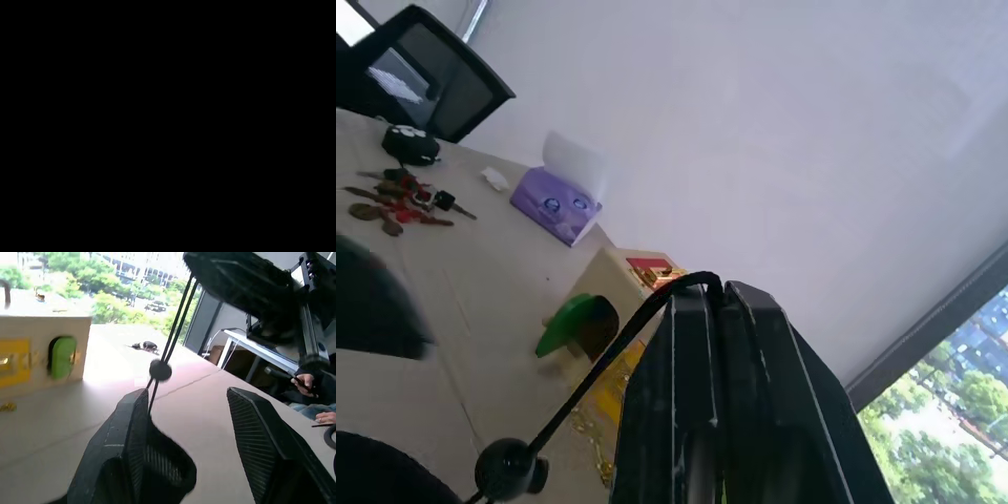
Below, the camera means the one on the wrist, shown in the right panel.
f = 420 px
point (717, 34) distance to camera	809 mm
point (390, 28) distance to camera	965 mm
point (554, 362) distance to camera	395 mm
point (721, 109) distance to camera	801 mm
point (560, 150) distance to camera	600 mm
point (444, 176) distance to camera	563 mm
